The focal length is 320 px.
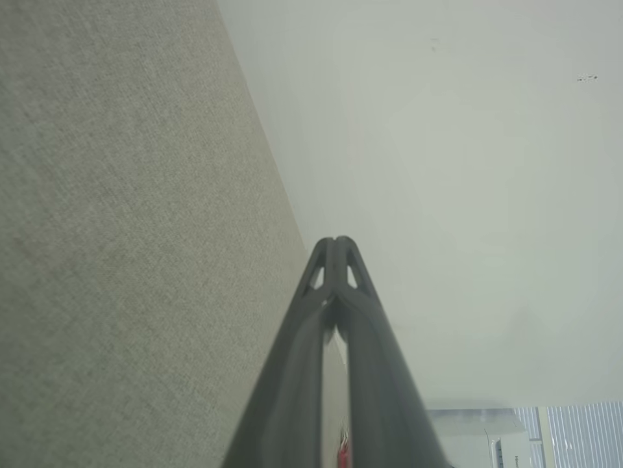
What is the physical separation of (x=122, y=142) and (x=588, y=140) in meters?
0.702

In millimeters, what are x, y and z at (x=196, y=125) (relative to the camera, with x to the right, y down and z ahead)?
(-85, -82, 247)

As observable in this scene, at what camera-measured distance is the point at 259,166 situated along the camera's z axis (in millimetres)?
342

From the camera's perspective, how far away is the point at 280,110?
0.595 meters

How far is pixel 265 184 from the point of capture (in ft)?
1.151

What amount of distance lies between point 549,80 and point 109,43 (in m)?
0.607

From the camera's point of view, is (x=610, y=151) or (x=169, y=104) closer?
(x=169, y=104)

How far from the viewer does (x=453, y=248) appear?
0.716 m

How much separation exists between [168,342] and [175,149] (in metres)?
0.123

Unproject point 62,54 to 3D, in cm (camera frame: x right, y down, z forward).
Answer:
(-11.6, -8.4, 15.4)

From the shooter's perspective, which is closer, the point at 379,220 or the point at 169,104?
the point at 169,104

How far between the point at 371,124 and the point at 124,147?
478 mm

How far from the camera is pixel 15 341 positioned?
0.428 ft

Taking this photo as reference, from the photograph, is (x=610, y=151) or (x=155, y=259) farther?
(x=610, y=151)

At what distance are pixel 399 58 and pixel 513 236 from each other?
455mm

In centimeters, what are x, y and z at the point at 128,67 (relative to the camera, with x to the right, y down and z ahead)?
(-10.6, -9.6, 19.0)

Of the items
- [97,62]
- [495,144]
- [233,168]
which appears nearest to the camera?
[97,62]

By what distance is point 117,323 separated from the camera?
0.558ft

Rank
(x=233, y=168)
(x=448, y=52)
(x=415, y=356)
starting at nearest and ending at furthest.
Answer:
(x=233, y=168)
(x=448, y=52)
(x=415, y=356)

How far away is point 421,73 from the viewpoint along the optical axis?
0.512 m

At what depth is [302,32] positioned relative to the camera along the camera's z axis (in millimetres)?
511

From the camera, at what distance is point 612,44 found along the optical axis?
417 millimetres

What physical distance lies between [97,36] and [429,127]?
52.0 centimetres
